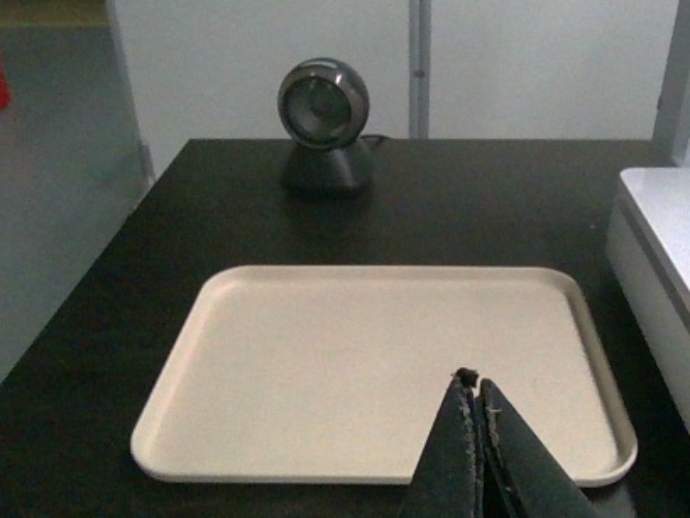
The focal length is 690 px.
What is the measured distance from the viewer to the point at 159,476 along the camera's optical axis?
396 mm

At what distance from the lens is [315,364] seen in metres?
0.479

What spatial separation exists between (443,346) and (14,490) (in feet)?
0.917

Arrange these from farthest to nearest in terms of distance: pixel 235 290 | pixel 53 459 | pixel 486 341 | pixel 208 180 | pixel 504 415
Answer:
pixel 208 180 → pixel 235 290 → pixel 486 341 → pixel 53 459 → pixel 504 415

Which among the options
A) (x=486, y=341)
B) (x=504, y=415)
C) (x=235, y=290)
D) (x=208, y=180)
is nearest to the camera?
(x=504, y=415)

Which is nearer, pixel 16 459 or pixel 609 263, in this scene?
pixel 16 459

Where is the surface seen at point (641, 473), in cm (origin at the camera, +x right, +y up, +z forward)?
(17.0, -12.3, 37.5)

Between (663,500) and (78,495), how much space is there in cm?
32.7

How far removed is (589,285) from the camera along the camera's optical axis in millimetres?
539

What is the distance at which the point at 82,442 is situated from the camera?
433mm

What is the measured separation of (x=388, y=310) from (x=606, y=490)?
21.5cm

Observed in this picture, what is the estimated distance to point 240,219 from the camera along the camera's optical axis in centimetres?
67.3

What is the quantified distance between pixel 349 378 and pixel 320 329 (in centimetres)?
6.0

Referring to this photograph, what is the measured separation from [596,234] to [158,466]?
41.8 cm

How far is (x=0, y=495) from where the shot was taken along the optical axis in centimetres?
40.4

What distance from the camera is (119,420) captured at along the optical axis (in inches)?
17.59

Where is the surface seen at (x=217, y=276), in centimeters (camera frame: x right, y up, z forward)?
(-10.2, -1.4, 56.3)

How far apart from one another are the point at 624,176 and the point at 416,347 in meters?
0.210

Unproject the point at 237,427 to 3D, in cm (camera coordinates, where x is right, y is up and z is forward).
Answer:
(-6.6, -10.5, 43.2)

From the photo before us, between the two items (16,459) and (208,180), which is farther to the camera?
(208,180)

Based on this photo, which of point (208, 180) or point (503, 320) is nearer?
point (503, 320)

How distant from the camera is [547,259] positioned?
0.576 m

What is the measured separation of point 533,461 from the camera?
0.261 ft
